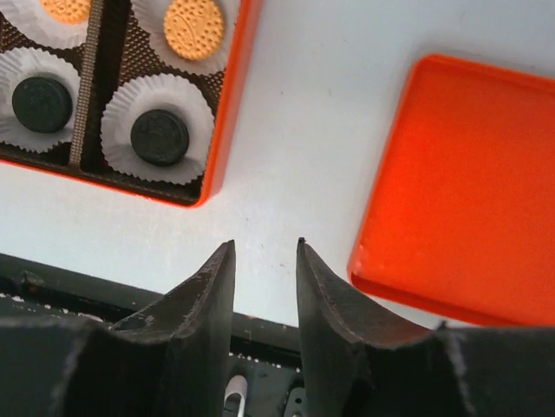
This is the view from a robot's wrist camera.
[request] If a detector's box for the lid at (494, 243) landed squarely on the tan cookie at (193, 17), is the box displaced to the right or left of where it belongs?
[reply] left
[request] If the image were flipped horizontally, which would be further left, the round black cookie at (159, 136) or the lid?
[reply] the lid
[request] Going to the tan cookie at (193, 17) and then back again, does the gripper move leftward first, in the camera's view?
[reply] yes
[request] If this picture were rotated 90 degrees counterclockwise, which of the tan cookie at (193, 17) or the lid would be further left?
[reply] the tan cookie
